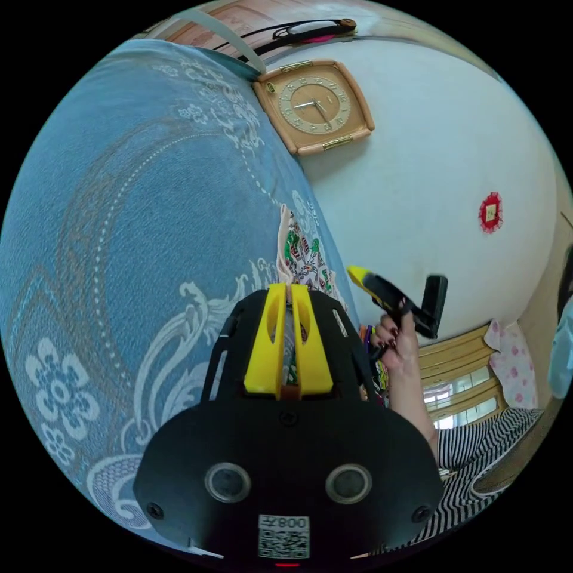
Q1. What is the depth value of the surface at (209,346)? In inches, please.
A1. Looks like 4.8 inches.

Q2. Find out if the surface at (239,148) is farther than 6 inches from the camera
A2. yes

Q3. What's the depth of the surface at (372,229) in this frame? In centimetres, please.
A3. It's about 90.3 centimetres away.

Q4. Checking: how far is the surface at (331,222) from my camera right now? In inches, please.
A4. It's roughly 35.6 inches from the lens.

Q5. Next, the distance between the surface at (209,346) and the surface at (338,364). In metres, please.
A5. Close to 0.102 metres.

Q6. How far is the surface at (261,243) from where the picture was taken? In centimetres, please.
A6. Looks like 23.6 centimetres.

